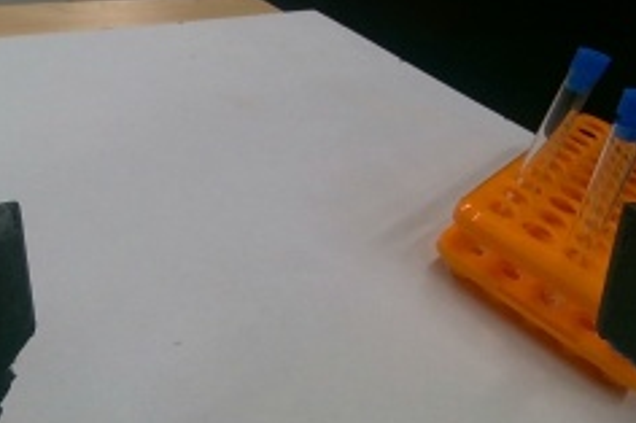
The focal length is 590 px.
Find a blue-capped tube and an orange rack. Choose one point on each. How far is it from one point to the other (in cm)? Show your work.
Blue-capped tube: at (591, 60), depth ≈ 29.4 cm
Orange rack: at (505, 246), depth ≈ 29.1 cm
Difference across the image ≈ 10.5 cm
Depth difference = 29.4 - 29.1 = 0.3 cm
Distance = √(difference across the image² + depth difference²) = √(10.5² + 0.3²) = 10.5 cm
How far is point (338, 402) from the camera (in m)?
0.241
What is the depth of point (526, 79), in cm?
111.4
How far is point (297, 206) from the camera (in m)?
0.347
